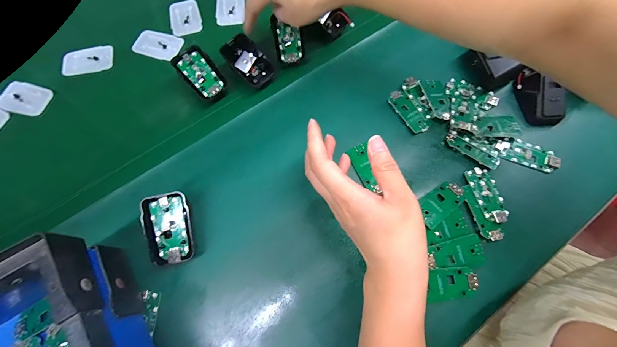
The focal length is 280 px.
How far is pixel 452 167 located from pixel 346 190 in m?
0.186

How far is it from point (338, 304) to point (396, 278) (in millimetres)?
103

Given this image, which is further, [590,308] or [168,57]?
[168,57]

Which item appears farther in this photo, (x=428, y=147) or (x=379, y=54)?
(x=379, y=54)

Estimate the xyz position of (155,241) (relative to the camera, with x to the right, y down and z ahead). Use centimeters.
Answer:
(-15.2, 6.7, 27.6)

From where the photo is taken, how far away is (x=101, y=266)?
246 millimetres

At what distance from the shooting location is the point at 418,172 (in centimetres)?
32.7

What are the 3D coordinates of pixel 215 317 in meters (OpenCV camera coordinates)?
(-0.092, 0.142, 0.274)

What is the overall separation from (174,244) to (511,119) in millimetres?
420

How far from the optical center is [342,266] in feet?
0.947

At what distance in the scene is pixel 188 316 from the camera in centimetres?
27.4

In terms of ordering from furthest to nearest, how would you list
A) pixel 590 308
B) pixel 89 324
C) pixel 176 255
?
pixel 176 255 → pixel 89 324 → pixel 590 308

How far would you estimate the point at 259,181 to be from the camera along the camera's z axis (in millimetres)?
325

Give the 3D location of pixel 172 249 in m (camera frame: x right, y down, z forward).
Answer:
(-0.136, 0.076, 0.278)

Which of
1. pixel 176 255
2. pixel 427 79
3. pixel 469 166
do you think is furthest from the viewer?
pixel 427 79

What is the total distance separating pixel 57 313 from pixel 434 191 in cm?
34.9

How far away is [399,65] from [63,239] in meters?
0.409

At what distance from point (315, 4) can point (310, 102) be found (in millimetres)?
111

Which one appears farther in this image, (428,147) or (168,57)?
(168,57)

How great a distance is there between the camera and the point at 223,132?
34.3 cm

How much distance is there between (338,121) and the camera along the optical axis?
1.164 feet

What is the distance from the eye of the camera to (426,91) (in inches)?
14.07

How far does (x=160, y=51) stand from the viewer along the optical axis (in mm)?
405
